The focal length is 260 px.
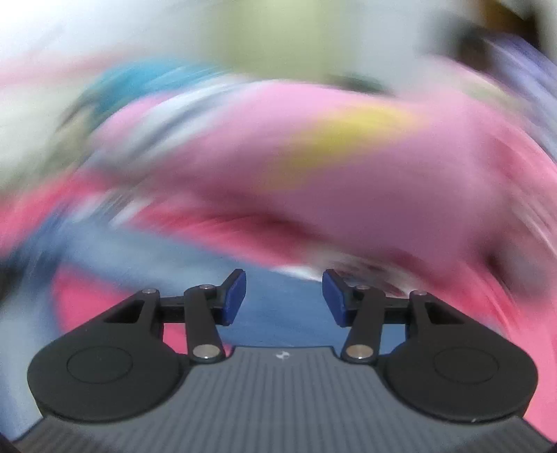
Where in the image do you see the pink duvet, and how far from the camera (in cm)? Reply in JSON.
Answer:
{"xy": [313, 174], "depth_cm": 30.6}

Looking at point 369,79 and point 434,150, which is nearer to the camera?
point 434,150

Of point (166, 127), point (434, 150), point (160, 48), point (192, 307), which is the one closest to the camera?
point (192, 307)

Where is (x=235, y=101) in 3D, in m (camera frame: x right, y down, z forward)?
(-0.079, -0.196, 0.403)

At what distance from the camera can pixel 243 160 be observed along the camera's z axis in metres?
0.363

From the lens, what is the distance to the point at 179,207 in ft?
1.575

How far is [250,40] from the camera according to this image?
1832 millimetres

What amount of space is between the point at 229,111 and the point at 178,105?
129mm

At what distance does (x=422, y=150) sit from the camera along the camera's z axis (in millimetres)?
245

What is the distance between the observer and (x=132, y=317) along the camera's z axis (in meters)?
0.075

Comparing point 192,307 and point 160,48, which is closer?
point 192,307

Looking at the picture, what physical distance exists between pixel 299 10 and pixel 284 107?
2.024 metres

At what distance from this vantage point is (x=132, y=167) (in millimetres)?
495

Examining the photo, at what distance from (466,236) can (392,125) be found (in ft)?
0.542

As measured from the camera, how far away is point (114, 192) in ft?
2.054

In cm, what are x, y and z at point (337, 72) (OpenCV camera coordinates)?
(43.9, -116.1, 181.4)

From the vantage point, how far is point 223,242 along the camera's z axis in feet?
1.365

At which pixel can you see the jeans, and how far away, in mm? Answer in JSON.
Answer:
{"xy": [279, 314], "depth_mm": 277}

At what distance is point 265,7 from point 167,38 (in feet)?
2.850
